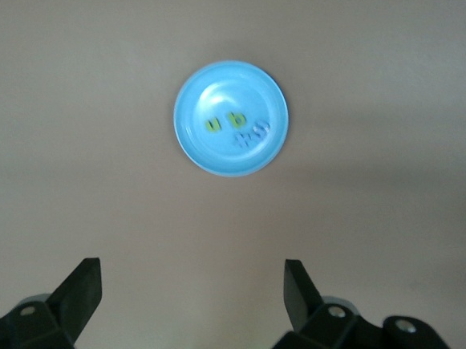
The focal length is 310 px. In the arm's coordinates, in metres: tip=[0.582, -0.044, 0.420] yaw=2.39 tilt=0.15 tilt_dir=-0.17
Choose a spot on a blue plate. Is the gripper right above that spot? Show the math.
Blue plate: pixel (231, 110)
Where the gripper would land: (234, 155)
Offset right in the image ≈ -0.006 m
Offset up in the image ≈ 0.081 m
Image right, in the arm's axes = (cos(yaw), sin(yaw)) = (cos(2.39), sin(2.39)) = (-0.731, 0.683)
Image up, in the arm's axes = (-sin(yaw), cos(yaw)) = (-0.683, -0.731)
Move = offset right × image right + offset up × image up = -0.006 × (-0.731, 0.683) + 0.081 × (-0.683, -0.731) = (-0.051, -0.063) m
Goal = tip + move = (0.582, -0.044) + (-0.051, -0.063) = (0.531, -0.107) m
Length of the move = √((-0.051)² + (-0.063)²) = 0.081 m
Lined up (within 0.02 m)? 0.081 ≥ 0.02, so no
